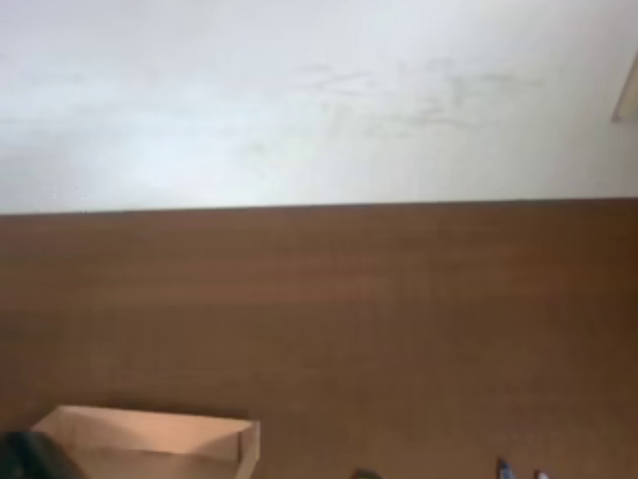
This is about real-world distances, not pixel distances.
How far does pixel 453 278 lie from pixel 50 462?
0.546m

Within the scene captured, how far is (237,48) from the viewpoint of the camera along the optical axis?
26.41 inches

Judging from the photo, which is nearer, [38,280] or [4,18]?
[4,18]

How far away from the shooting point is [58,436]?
610mm

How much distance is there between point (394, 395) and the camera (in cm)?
66.1

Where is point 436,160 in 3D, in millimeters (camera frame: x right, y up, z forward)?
(146, 97, 788)

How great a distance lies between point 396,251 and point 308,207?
13.4cm

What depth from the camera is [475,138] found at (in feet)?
2.504

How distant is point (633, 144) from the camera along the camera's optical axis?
76.9 cm

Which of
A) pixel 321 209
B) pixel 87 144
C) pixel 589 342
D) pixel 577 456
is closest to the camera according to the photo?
pixel 577 456

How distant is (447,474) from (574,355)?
0.664 feet

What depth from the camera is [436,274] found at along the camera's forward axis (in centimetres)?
76.5

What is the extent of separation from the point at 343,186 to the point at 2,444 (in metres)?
0.579

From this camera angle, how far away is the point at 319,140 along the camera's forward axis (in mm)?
765

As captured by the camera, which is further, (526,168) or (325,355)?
(526,168)

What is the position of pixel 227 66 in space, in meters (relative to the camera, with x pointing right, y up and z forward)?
(-0.093, 0.180, 0.687)

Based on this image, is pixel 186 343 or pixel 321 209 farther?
pixel 321 209

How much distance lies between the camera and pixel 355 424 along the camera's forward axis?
642 millimetres

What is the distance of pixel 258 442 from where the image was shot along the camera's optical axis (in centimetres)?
61.6

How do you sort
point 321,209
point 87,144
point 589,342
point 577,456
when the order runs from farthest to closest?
point 321,209 > point 87,144 > point 589,342 > point 577,456

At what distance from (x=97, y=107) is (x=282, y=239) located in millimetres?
257

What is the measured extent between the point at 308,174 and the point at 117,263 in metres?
0.256

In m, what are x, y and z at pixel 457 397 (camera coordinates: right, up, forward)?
(0.147, -0.166, 0.656)
